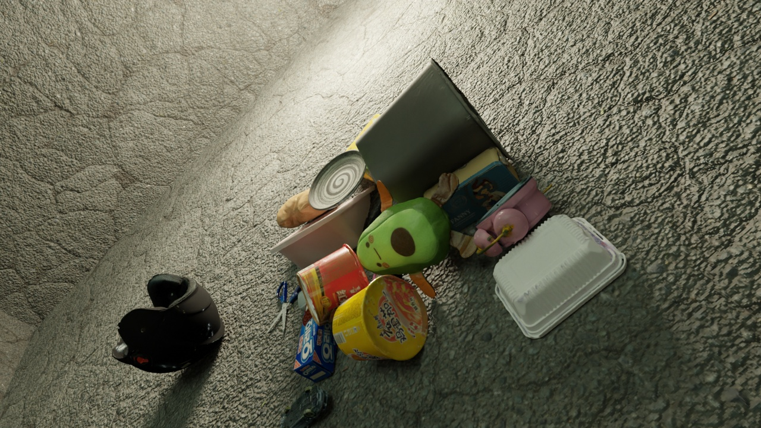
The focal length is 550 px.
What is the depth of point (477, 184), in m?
0.957
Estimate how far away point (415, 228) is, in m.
0.911
